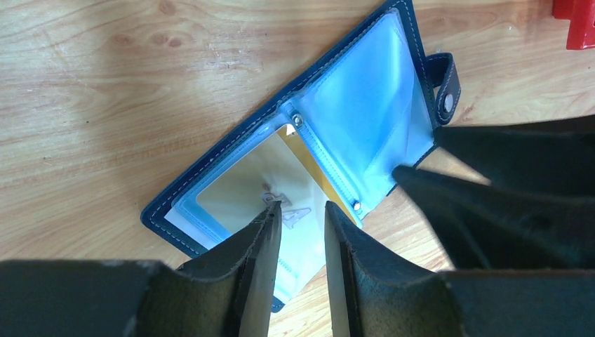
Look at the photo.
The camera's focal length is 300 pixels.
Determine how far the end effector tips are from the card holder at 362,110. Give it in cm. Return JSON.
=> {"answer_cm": 5.9}
